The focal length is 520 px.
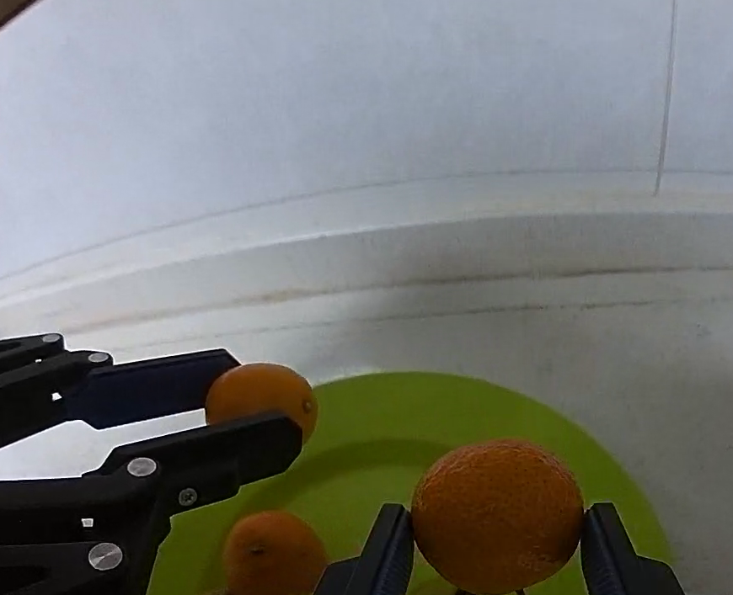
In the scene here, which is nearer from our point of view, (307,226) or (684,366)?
(684,366)

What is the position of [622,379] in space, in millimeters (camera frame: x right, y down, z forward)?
(126, 39, 232)

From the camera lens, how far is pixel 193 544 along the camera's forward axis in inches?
8.04

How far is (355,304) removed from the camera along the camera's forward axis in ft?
1.067

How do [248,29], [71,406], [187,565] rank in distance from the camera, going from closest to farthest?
[71,406]
[187,565]
[248,29]

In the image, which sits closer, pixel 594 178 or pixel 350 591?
pixel 350 591

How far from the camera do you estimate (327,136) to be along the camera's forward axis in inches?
11.32

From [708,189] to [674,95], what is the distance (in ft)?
0.218

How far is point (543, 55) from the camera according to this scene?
0.774 ft

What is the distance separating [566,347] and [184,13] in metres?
0.282

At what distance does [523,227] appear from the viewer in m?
0.287

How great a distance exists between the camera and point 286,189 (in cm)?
31.3

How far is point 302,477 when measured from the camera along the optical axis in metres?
0.224

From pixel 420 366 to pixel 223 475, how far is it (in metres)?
0.166

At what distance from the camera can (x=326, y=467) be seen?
0.740 feet

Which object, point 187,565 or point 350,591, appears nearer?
point 350,591

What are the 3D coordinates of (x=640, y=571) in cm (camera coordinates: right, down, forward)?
(4.8, 5.0, 7.4)

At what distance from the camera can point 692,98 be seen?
0.751ft

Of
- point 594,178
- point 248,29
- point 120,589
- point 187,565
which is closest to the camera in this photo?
point 120,589

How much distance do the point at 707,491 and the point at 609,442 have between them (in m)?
0.051

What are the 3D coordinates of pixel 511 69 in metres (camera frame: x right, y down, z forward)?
(0.068, -0.121, 0.245)

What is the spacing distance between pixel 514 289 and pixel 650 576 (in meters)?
0.239

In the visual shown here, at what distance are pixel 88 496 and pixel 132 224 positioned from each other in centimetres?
28.9
